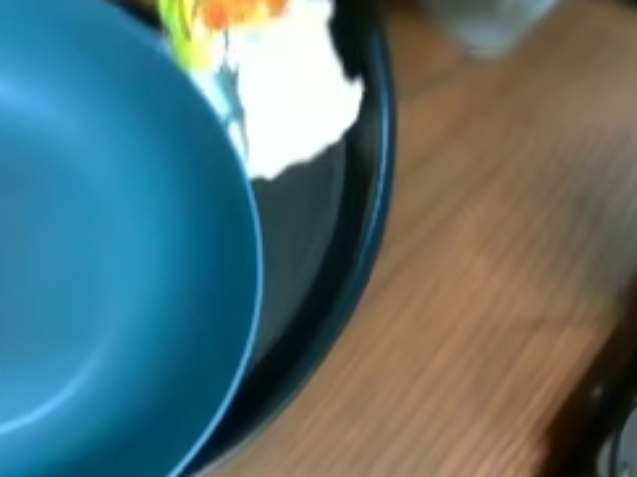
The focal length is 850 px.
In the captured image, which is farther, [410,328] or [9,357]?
[410,328]

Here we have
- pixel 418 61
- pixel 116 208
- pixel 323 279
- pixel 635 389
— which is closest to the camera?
pixel 116 208

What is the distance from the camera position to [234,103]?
0.339 m

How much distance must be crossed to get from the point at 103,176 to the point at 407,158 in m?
0.141

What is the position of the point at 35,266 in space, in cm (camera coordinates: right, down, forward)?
(-10.4, 1.0, 31.0)

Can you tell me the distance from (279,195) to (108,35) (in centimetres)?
9.5

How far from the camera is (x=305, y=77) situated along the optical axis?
0.360m

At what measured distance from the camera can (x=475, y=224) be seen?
1.314 feet

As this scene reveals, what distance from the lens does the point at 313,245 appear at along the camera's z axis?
35.7 cm

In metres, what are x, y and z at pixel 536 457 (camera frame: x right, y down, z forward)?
(0.096, 0.097, 0.378)

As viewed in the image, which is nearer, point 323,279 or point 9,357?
point 9,357

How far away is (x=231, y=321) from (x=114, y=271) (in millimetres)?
55

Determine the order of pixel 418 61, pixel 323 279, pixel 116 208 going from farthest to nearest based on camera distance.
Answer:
pixel 418 61 → pixel 323 279 → pixel 116 208

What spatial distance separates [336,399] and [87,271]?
0.370 ft

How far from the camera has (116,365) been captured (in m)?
0.307

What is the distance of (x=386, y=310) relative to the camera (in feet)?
1.209

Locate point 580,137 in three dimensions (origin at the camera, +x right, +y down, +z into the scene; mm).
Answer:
(133, -51, 441)

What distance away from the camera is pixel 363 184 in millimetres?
366

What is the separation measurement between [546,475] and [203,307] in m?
0.178

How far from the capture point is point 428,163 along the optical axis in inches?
15.72

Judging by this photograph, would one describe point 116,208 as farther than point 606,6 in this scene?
No

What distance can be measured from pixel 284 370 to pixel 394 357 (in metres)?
0.056

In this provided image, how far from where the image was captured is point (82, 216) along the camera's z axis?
322mm
